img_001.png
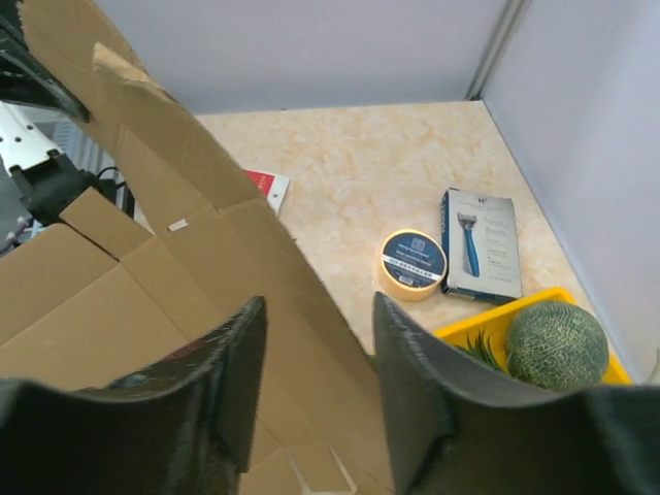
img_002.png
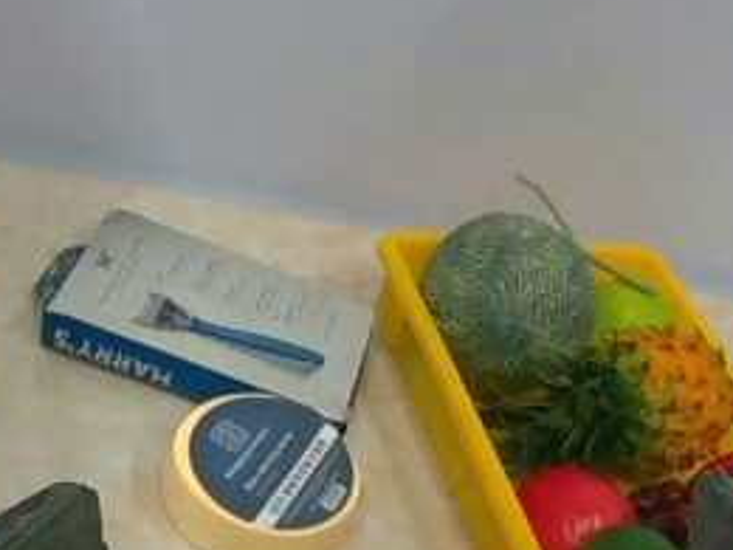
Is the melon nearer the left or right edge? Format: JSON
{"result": "right"}
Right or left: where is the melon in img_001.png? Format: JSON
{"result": "right"}
